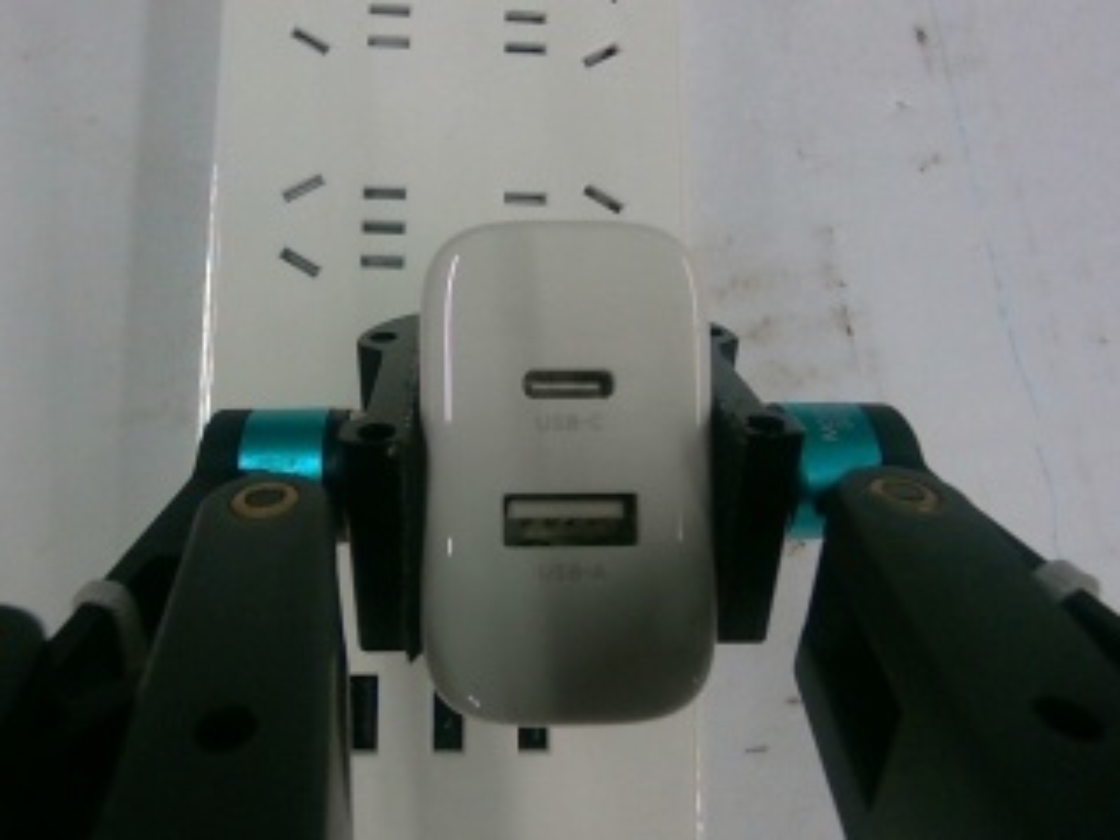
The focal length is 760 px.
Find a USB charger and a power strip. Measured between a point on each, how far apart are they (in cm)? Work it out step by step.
USB charger: at (565, 474), depth ≈ 8.8 cm
Power strip: at (456, 106), depth ≈ 13.8 cm
Offset in the image plane ≈ 6.5 cm
Depth offset = 13.8 - 8.8 = 5.0 cm
Straight-line distance = √(offset in the image plane² + depth offset²) = √(6.5² + 5.0²) = 8.2 cm
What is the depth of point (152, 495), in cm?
15.3
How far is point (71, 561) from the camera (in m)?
0.150
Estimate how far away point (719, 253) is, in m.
0.169
